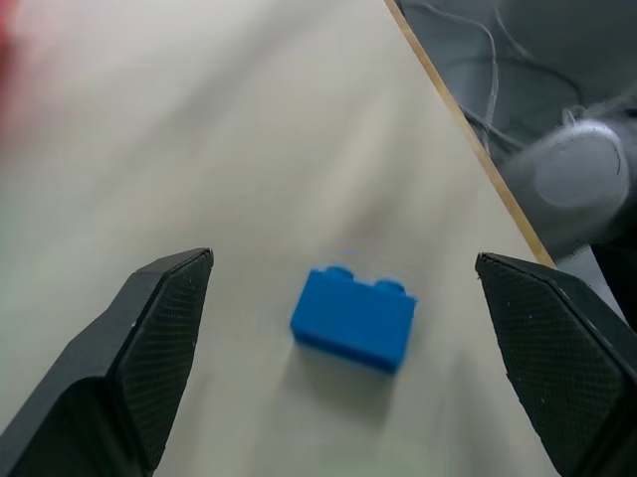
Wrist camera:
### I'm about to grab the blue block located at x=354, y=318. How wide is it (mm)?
Approx. 22 millimeters.

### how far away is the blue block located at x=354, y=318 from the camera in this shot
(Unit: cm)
Approx. 11.3 centimeters.

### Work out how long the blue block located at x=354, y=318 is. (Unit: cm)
Approx. 3.3 centimeters.

